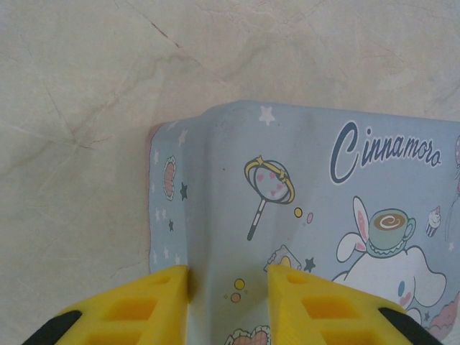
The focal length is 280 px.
[request] To aim at the pale blue tin @ column 323, row 201, must I shift up or down in what my camera sees?
[reply] Up
[request] Does the pale blue tin @ column 323, row 201 appear on the left or right relative to the tool tip?
[reply] Right
[request] how far is the pale blue tin @ column 323, row 201 in front of gripper along the direction its pointing
[reply] 0.7 inches
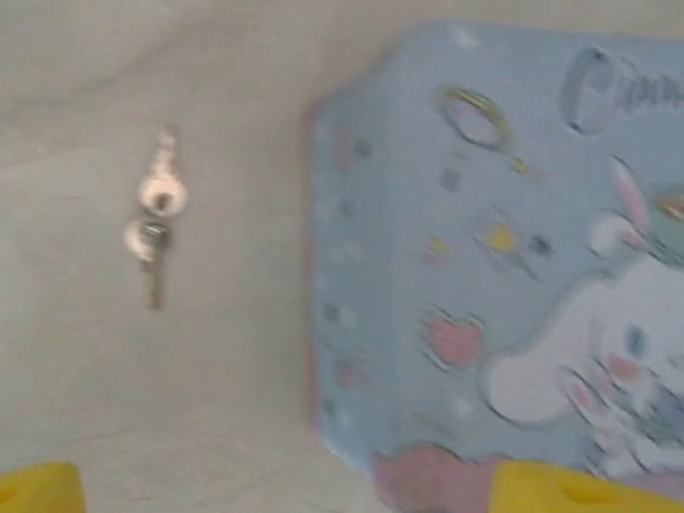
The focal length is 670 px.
[request] Does the small key @ column 156, row 233 appear on the left or right relative to the tool tip?
[reply] Left
[request] how far is the small key @ column 156, row 233 in front of gripper along the direction its pointing
[reply] 5.1 inches
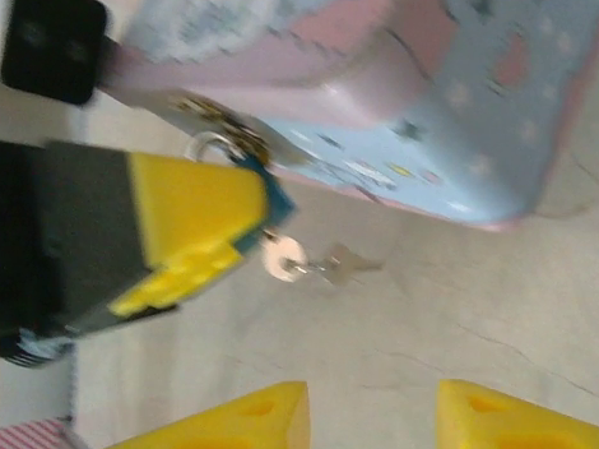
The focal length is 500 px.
[request] Does the tin @ column 470, row 63 appear on the left or right relative to the tool tip?
[reply] Right
[request] how far is the tin @ column 470, row 63 in front of gripper along the direction its pointing
[reply] 1.8 inches
